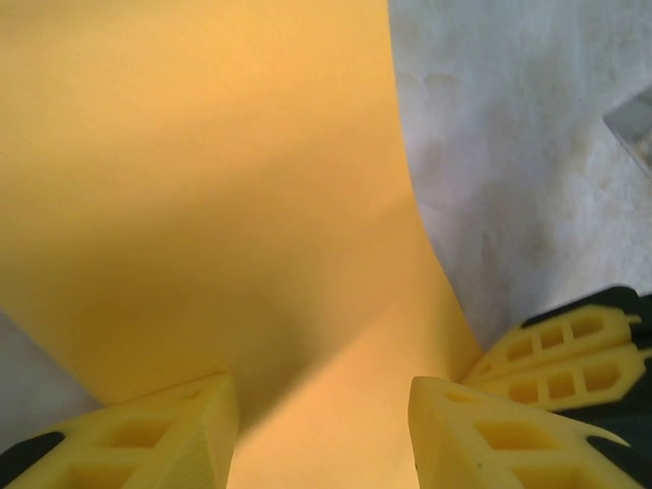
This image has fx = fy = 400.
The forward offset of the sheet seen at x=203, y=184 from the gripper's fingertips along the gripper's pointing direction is 2 cm.
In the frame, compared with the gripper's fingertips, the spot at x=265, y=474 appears lower.
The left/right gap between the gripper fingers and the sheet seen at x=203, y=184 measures 3 cm left.
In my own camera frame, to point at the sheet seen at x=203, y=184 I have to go up.
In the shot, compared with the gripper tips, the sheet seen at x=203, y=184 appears higher.
